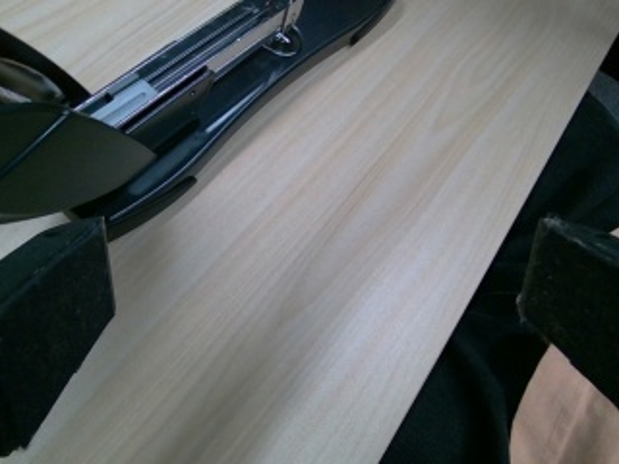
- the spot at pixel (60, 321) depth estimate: 72 millimeters
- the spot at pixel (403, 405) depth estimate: 185 millimeters
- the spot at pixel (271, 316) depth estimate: 183 millimeters
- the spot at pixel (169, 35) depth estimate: 222 millimeters
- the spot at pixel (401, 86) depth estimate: 251 millimeters
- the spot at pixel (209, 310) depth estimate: 177 millimeters
